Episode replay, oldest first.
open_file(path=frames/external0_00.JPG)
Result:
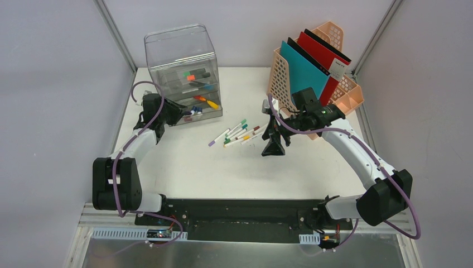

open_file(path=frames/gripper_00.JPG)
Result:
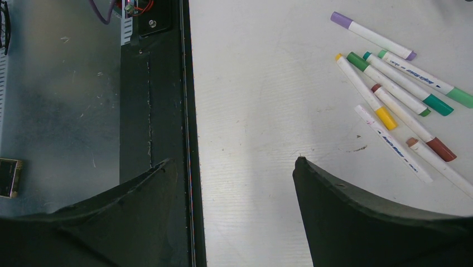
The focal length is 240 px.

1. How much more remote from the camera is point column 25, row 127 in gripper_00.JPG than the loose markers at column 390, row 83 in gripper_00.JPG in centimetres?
22.0 cm
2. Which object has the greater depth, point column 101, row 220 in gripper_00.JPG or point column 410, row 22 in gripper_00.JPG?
point column 410, row 22 in gripper_00.JPG
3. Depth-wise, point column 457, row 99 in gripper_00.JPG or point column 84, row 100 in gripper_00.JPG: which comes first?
point column 457, row 99 in gripper_00.JPG
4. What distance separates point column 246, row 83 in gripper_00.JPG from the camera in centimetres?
37.7 cm
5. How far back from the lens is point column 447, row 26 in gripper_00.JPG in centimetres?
30.3 cm
